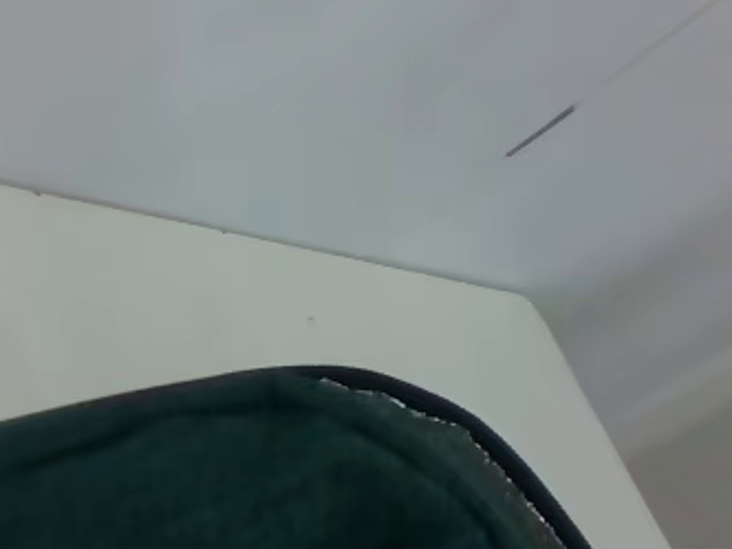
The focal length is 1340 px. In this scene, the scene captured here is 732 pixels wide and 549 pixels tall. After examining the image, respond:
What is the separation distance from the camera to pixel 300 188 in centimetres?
65.7

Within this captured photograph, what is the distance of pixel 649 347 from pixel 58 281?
30.22 inches

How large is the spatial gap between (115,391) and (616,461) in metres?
0.50

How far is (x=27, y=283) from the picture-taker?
20.23 inches

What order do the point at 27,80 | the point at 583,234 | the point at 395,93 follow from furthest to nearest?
1. the point at 583,234
2. the point at 395,93
3. the point at 27,80

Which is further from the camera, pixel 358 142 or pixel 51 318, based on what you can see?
pixel 358 142

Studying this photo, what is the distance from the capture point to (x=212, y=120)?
0.57 m

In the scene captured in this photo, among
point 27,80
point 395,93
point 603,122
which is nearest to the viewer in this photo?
point 27,80

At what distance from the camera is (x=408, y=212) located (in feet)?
2.43

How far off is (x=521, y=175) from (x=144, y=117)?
10.86 inches

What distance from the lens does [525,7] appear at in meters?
0.59

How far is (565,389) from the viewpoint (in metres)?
0.93

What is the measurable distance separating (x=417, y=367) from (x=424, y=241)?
0.08m

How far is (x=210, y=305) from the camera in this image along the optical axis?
0.62m

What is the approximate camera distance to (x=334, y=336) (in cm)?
69.5

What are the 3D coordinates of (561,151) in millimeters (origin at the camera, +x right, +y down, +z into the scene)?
(104, -66, 751)

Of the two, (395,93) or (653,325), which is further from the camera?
(653,325)

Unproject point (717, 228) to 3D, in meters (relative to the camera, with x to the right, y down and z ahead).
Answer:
(0.247, -0.031, 0.990)

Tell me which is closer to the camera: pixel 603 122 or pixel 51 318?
pixel 51 318

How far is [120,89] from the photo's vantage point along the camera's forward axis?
1.700 ft

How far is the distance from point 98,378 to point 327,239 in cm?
23.3

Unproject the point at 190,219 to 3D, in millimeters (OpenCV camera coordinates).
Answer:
(-83, -27, 638)

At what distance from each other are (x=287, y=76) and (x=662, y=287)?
57.6cm
